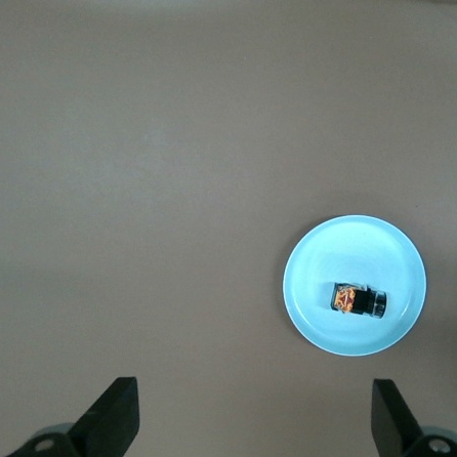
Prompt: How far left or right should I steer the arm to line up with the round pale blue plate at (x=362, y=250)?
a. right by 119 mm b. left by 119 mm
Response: a

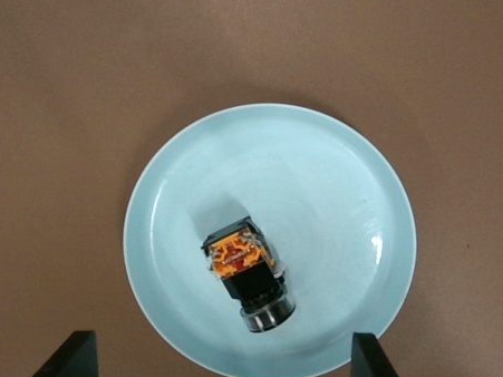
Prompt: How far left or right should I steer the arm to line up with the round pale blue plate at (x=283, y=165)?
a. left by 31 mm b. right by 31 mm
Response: b

